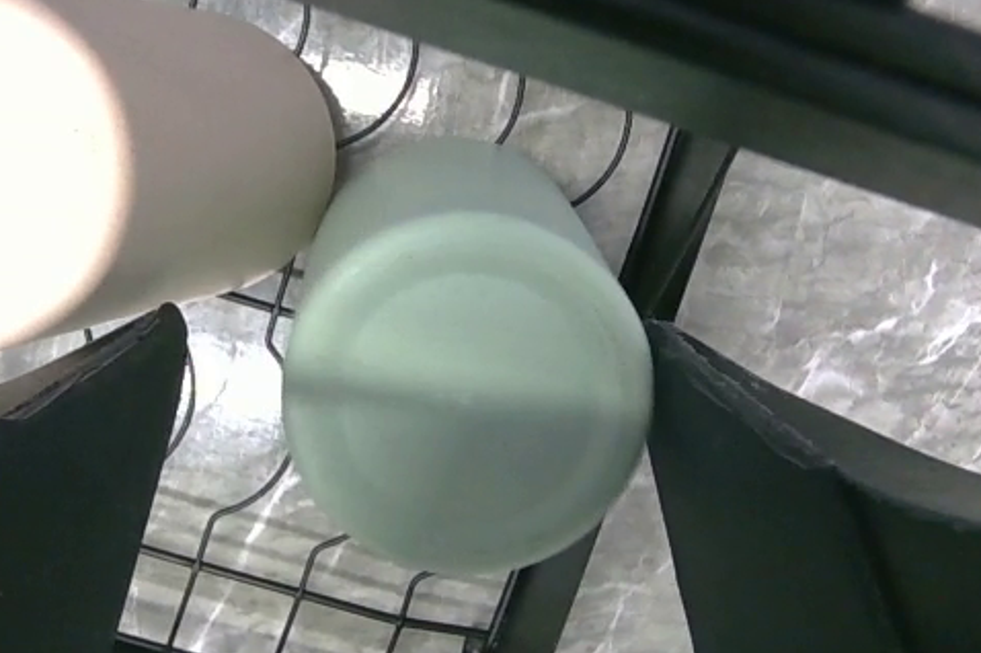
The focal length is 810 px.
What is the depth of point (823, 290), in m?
0.284
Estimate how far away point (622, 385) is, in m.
0.125
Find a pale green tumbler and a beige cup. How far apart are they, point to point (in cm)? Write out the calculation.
Pale green tumbler: at (466, 399), depth ≈ 12.3 cm
Beige cup: at (27, 161), depth ≈ 12.2 cm
Offset in the image plane ≈ 7.6 cm
Depth offset = 12.3 - 12.2 = 0.1 cm
Straight-line distance = sqrt(offset in the image plane^2 + depth offset^2) = sqrt(7.6^2 + 0.1^2) = 7.6 cm
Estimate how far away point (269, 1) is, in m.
0.269
